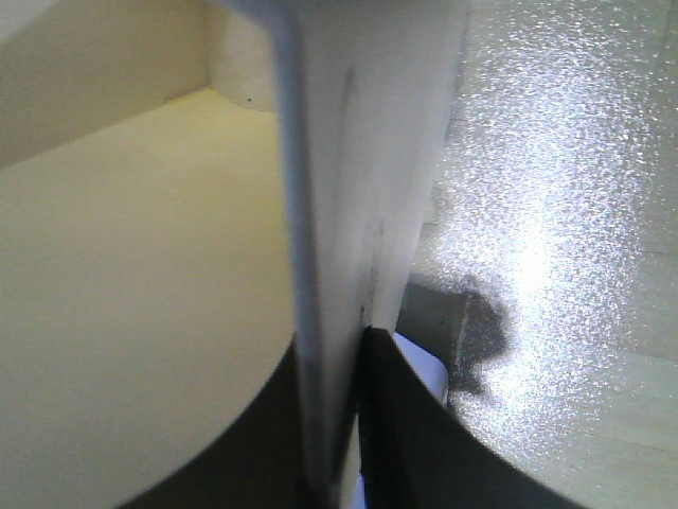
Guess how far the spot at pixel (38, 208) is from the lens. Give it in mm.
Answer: approximately 322 mm
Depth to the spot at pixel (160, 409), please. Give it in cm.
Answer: approximately 21.2 cm
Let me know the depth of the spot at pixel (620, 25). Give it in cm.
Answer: approximately 53.0 cm
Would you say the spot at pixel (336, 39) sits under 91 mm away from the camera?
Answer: yes
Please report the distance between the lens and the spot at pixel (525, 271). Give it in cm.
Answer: approximately 64.8 cm
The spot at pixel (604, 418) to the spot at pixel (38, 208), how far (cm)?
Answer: approximately 67.6 cm
